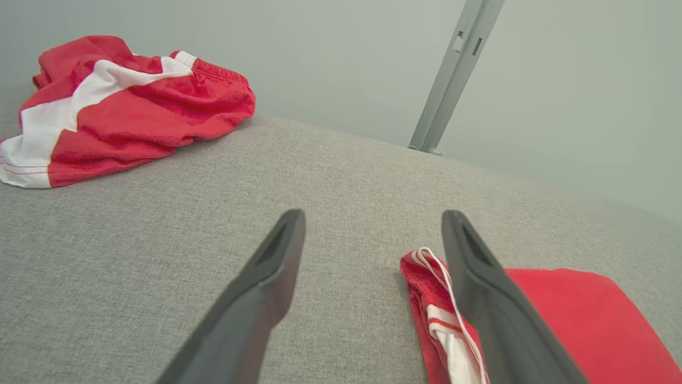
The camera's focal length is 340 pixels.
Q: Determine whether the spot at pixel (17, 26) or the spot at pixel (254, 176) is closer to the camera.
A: the spot at pixel (254, 176)
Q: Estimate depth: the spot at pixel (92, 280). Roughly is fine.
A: about 21 centimetres
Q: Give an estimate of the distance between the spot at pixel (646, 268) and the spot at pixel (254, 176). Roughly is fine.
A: about 46 centimetres
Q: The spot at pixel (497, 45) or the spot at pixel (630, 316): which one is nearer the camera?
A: the spot at pixel (630, 316)
